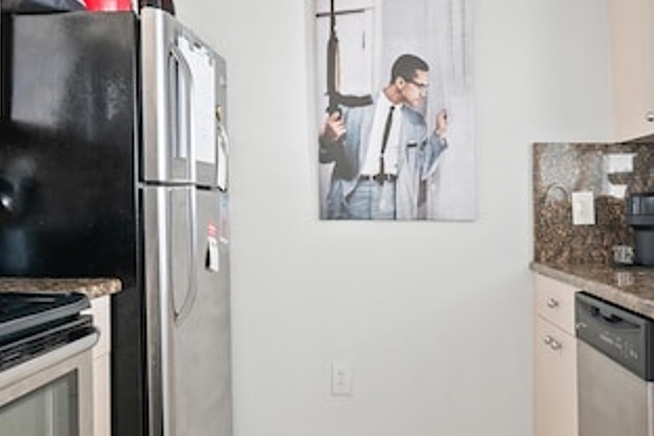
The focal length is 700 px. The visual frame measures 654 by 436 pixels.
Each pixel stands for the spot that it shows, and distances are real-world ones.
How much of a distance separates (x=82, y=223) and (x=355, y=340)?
1226mm

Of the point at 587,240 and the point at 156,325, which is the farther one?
the point at 587,240

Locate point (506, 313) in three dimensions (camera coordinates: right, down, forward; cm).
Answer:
(72, 39, 278)

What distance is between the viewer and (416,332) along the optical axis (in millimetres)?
2806

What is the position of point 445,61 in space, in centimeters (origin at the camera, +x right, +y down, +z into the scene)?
(48, -62, 280)

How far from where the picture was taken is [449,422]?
2.78 m

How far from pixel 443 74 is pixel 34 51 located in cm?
149

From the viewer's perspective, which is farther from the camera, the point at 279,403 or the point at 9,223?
the point at 279,403

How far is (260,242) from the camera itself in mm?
2847

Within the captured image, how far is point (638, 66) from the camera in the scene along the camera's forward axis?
96.6 inches

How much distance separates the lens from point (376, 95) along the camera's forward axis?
2805 millimetres

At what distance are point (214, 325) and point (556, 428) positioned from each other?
49.0 inches

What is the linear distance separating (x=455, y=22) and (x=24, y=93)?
1613 millimetres

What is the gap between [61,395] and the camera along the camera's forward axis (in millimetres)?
1566

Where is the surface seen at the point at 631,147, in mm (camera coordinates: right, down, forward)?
(1242, -285, 2788)

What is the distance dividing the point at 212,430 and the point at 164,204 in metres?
0.89

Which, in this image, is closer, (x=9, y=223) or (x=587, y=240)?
(x=9, y=223)

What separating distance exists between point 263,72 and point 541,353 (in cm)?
155

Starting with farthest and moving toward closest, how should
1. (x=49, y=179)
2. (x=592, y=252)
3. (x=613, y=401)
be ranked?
(x=592, y=252) → (x=49, y=179) → (x=613, y=401)

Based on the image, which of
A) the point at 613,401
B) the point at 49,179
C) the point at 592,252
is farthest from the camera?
the point at 592,252

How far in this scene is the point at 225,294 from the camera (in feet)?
8.66

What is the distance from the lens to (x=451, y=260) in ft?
9.16

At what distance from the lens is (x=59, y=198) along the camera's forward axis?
2043 mm
